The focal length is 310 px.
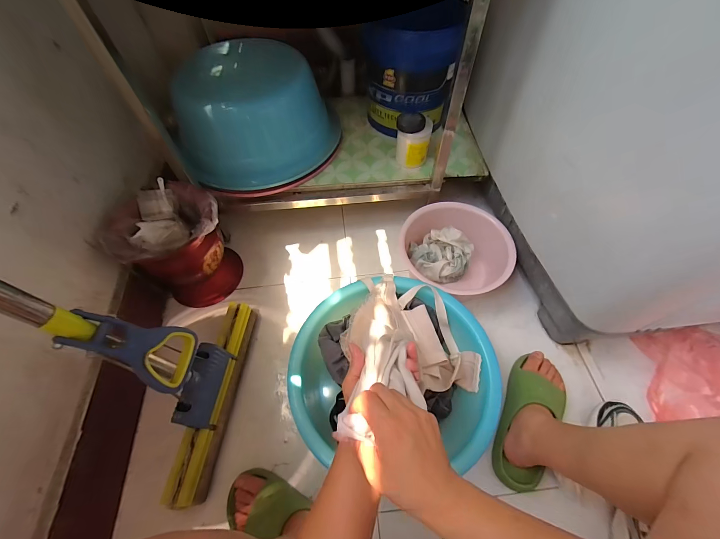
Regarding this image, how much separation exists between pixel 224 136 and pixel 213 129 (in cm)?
2.6

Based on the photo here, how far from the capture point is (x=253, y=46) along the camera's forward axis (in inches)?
30.32

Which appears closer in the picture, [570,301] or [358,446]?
[358,446]

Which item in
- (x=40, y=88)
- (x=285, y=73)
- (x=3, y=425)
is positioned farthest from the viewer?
(x=285, y=73)

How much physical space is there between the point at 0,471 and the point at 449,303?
0.739 meters

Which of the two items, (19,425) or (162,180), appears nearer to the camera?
(19,425)

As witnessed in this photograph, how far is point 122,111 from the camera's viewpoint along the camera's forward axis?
0.744m

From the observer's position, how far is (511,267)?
704 mm

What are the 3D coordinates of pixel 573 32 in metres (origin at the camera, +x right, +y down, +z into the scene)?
(0.332, -0.368, 0.479)

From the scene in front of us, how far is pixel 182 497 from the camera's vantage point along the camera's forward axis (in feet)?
1.740

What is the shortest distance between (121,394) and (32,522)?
0.665ft

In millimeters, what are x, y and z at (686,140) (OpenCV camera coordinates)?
(422, -167, 399)

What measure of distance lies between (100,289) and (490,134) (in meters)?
0.945

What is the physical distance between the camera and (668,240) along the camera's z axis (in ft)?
1.504

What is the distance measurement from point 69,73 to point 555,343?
1.199 m

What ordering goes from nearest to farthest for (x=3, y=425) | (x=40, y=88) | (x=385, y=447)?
(x=385, y=447) < (x=3, y=425) < (x=40, y=88)

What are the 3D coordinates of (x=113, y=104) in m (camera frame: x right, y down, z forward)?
(-0.577, -0.386, 0.721)

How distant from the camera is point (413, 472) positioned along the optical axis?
0.275 meters

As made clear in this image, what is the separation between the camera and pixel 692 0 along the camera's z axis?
348 millimetres

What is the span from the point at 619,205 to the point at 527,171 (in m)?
0.189

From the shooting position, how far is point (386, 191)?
80.7cm

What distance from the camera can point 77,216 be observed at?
0.611 metres
